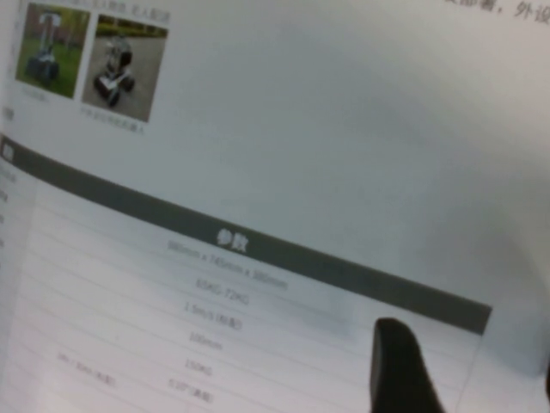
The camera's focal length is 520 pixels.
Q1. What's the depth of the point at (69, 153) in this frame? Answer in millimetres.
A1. 156 millimetres

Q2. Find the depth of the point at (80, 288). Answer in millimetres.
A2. 158 millimetres

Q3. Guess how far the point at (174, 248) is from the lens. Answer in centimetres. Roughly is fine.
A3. 15 centimetres

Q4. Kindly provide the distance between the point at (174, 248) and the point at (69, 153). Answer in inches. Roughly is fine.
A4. 2 inches

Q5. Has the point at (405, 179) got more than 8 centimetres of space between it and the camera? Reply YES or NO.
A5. YES

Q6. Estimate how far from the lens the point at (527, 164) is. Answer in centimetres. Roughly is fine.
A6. 12 centimetres

